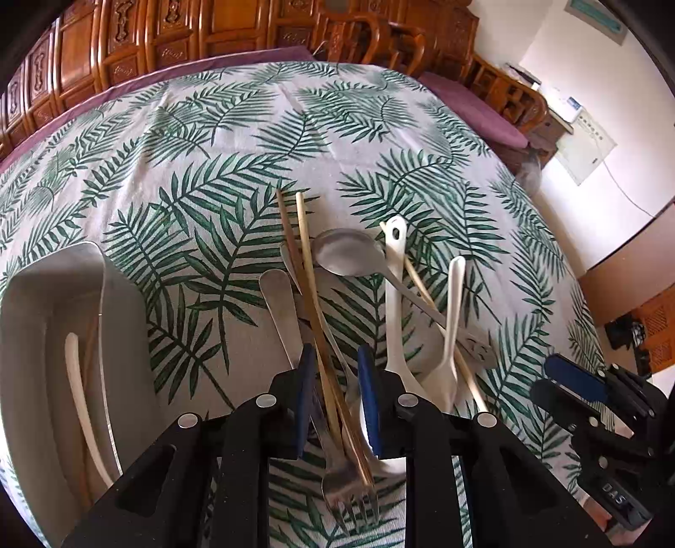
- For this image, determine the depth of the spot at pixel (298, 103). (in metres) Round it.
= 0.27
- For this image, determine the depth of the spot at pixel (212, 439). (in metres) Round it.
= 0.06
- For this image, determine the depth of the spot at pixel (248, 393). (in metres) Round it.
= 0.13
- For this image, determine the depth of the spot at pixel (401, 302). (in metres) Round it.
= 0.17
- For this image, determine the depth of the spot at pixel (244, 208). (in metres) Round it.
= 0.18
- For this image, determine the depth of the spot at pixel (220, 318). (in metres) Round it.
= 0.14
